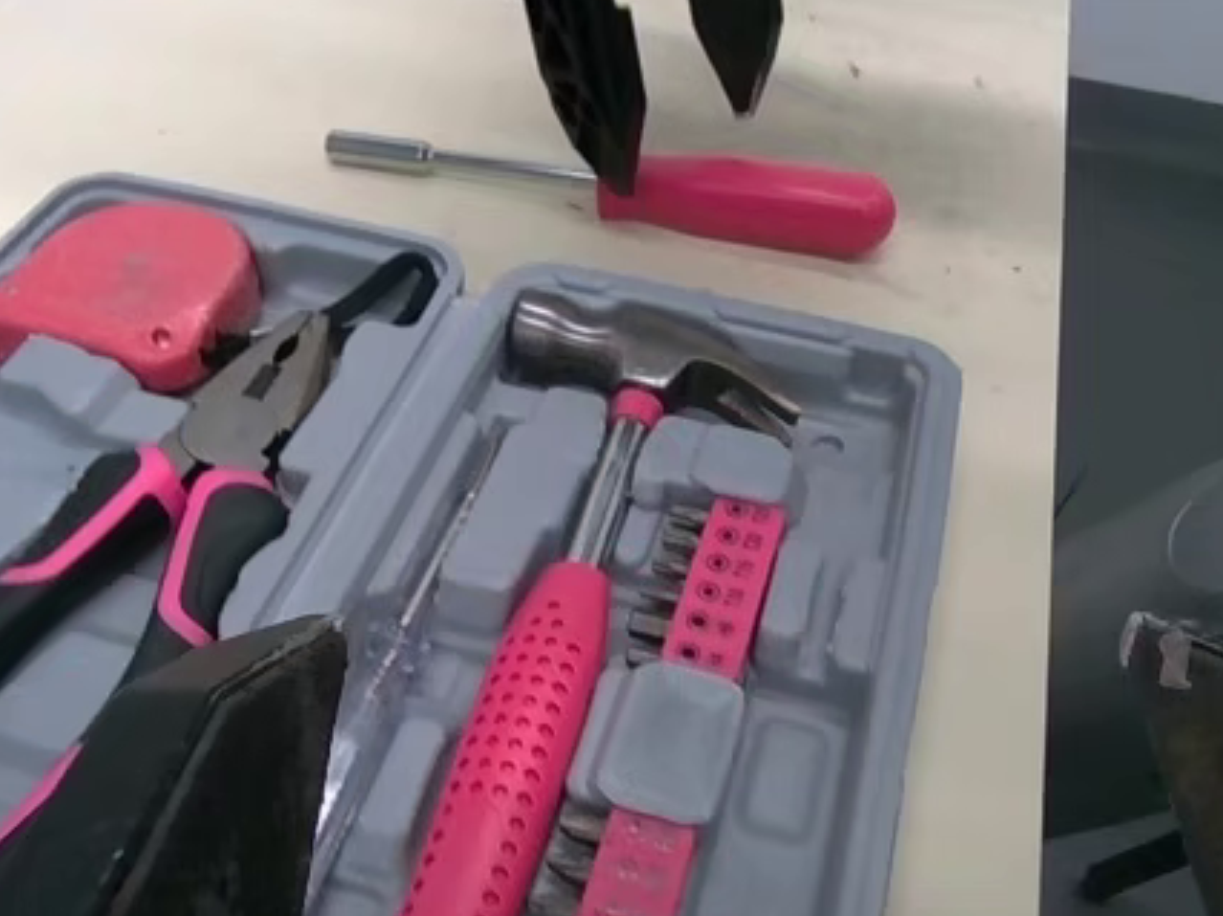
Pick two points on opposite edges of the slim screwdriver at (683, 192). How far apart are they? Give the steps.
True size ≈ 17.7 cm
Edges: (325, 141), (891, 222)
Apparent size = √((891 − 325)² + (222 − 141)²) = 572 px
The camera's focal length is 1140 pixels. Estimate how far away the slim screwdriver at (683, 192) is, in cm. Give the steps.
Distance from the camera = focal length × true size ÷ apparent size = 1140 × 17.7 ÷ 572 = 35.3 cm
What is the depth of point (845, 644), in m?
0.227
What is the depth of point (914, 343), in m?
0.274
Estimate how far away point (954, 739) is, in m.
0.233
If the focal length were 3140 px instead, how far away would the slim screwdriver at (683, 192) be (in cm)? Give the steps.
Distance from the camera = focal length × true size ÷ apparent size = 3140 × 17.7 ÷ 572 = 97.2 cm
